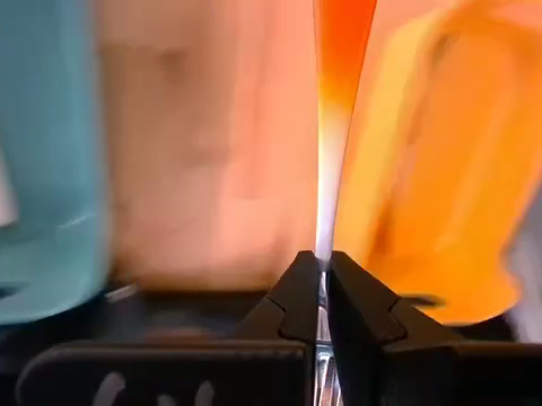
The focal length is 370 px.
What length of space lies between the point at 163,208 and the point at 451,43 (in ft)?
0.78

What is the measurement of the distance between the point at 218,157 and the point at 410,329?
0.22 meters

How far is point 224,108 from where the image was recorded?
0.25 metres

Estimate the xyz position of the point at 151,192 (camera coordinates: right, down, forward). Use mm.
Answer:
(-84, -8, 263)

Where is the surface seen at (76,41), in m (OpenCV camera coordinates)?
(-0.112, -0.093, 0.216)

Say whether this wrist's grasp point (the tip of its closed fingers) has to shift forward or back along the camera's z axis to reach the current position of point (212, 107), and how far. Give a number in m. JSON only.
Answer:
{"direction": "forward", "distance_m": 0.138}

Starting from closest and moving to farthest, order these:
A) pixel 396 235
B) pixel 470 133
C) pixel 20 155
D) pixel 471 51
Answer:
pixel 20 155 < pixel 471 51 < pixel 470 133 < pixel 396 235

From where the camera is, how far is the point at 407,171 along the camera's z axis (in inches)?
11.39

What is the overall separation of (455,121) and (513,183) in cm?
6.5

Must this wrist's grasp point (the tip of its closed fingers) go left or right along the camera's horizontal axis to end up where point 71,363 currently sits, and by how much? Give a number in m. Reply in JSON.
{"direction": "left", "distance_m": 0.035}

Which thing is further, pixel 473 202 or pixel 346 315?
pixel 473 202

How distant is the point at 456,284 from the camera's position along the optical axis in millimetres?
286

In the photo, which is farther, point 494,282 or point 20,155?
point 494,282

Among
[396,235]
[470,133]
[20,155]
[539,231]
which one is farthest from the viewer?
[539,231]

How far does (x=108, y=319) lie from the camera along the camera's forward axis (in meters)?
0.27

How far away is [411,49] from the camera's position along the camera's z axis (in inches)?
7.76

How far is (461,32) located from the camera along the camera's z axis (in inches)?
9.74

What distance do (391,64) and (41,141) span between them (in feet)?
0.73

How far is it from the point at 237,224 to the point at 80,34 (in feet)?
0.52

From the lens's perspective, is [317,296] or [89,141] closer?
[317,296]

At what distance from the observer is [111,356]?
0.04 m

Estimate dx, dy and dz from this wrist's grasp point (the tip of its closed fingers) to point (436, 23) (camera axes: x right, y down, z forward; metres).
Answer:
(0.066, -0.110, 0.069)

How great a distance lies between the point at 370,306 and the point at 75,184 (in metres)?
0.23

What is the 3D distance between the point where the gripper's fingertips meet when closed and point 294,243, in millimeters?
194

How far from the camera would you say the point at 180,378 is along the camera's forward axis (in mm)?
35

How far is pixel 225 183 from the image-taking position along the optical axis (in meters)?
0.27

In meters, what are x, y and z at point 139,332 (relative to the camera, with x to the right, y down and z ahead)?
(-0.098, 0.097, 0.277)
